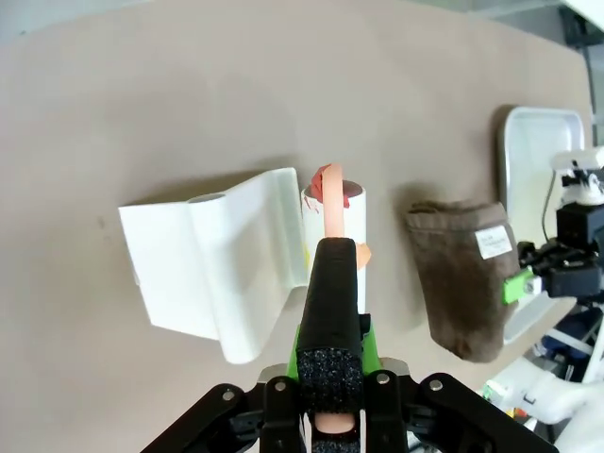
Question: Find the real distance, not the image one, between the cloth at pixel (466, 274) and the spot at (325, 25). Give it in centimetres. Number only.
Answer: 26

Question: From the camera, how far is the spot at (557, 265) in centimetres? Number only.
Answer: 28

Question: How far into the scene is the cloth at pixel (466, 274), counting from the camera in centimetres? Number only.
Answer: 30

